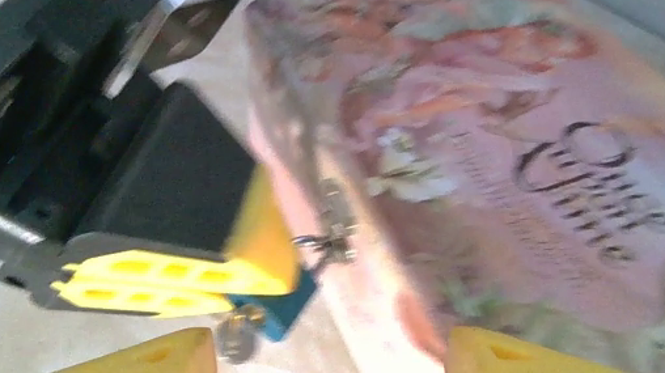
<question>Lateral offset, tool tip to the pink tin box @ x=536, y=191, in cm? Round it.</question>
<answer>8 cm right.</answer>
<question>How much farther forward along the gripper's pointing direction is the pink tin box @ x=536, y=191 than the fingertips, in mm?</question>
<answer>95 mm.</answer>
